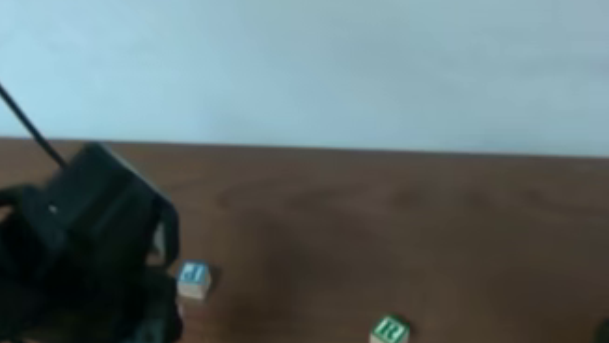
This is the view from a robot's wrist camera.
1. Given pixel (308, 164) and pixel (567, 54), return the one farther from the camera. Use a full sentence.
Comparing how far pixel (308, 164) and pixel (567, 54) are from the camera, the farther is pixel (308, 164).
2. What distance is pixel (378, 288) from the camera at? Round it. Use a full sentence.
In this image, the depth of pixel (378, 288) is roughly 0.71 meters.
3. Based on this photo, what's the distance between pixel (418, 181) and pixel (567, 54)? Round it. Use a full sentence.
Taking depth into account, pixel (418, 181) and pixel (567, 54) are 0.24 meters apart.
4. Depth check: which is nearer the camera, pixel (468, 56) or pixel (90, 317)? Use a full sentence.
Looking at pixel (468, 56) and pixel (90, 317), what sits nearer the lens is pixel (90, 317).
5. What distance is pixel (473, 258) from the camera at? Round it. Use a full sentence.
The depth of pixel (473, 258) is 0.73 meters.
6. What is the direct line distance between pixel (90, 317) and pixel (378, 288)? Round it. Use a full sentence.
Pixel (90, 317) and pixel (378, 288) sit about 0.39 meters from each other.
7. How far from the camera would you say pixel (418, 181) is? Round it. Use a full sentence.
The camera is separated from pixel (418, 181) by 0.82 meters.
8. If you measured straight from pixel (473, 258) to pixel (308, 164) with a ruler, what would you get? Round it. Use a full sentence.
Measured in 3D, the distance from pixel (473, 258) to pixel (308, 164) is 0.26 meters.
